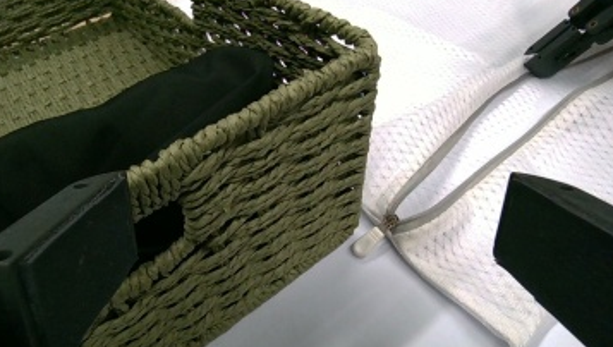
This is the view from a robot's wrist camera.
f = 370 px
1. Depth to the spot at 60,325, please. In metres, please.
0.063 m
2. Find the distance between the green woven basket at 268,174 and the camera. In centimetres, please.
13.7 cm
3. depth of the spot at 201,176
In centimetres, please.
11.0 cm
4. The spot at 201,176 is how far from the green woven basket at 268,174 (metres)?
0.032 m
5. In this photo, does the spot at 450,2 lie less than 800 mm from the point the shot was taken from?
yep
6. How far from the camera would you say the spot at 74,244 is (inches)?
2.6 in
